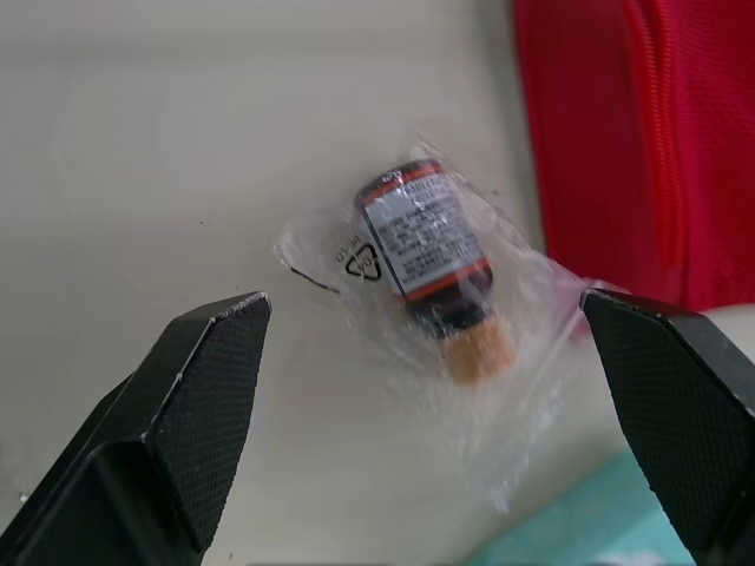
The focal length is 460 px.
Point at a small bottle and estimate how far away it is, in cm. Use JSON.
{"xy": [437, 264], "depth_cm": 12.6}
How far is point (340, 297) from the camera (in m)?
0.138
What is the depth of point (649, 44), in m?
0.138
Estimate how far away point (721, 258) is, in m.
0.156
